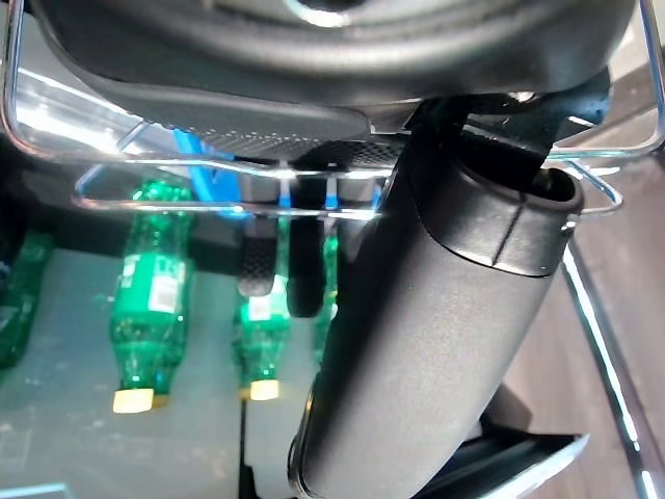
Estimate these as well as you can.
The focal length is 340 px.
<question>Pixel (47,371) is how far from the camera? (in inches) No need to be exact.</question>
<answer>Depth: 17 inches.</answer>
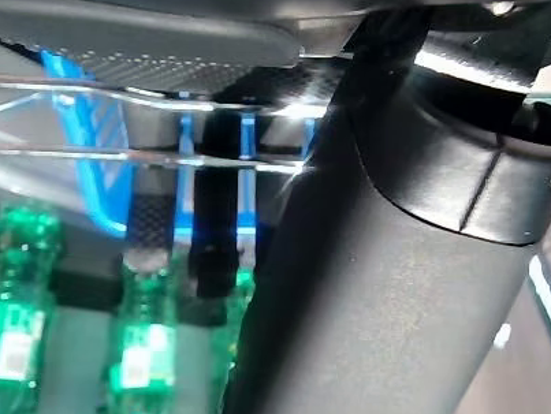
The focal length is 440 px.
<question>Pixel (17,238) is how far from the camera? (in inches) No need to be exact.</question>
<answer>Depth: 15 inches.</answer>
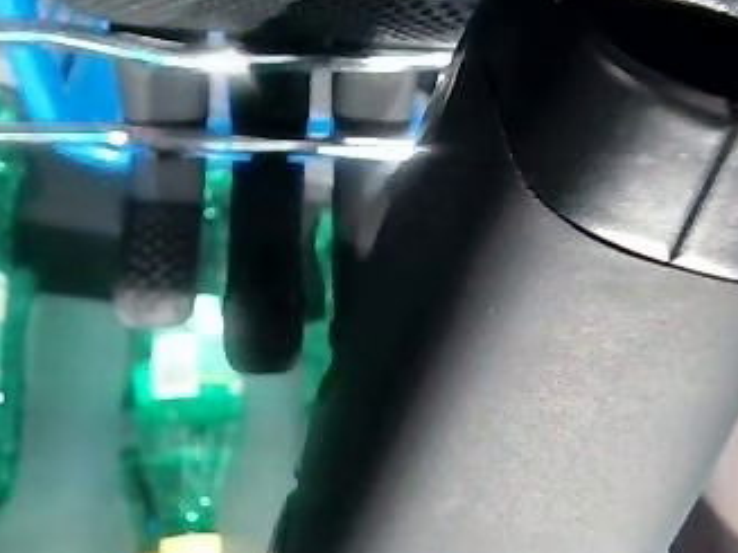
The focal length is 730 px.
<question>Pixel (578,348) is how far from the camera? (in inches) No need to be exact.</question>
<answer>Depth: 3 inches.</answer>
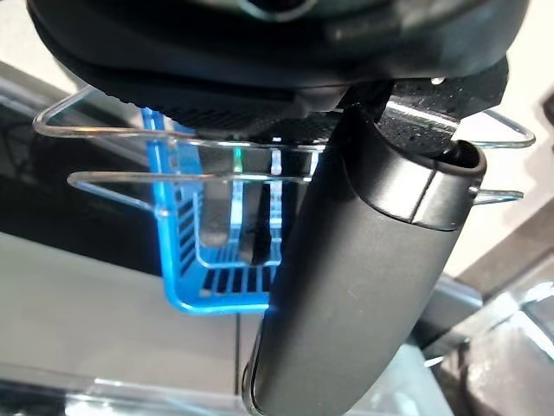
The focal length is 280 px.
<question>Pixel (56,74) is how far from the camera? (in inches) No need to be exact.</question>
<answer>Depth: 20 inches.</answer>
